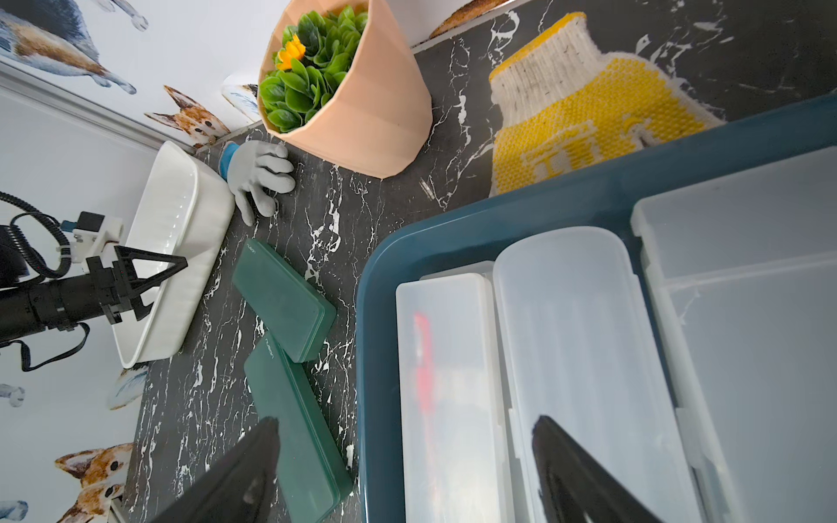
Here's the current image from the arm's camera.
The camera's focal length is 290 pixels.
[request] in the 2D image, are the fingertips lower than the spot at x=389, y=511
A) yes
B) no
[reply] B) no
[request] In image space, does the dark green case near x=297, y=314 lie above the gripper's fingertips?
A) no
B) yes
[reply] B) yes
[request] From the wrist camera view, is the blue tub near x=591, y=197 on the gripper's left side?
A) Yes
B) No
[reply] B) No
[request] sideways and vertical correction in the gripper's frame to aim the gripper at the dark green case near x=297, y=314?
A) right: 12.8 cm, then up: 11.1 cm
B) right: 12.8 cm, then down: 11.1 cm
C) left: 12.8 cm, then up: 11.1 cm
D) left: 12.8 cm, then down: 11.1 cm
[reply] D) left: 12.8 cm, then down: 11.1 cm
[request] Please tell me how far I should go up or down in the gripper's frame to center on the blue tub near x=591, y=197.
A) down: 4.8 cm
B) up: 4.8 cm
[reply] B) up: 4.8 cm
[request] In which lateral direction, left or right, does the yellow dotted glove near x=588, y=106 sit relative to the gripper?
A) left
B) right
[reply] B) right
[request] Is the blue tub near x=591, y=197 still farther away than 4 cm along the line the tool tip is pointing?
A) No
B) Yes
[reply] B) Yes
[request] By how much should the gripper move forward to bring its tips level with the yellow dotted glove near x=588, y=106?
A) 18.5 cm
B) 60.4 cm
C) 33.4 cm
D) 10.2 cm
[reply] A) 18.5 cm
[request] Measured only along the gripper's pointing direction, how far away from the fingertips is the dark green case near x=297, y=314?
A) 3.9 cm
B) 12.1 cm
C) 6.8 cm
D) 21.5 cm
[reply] D) 21.5 cm
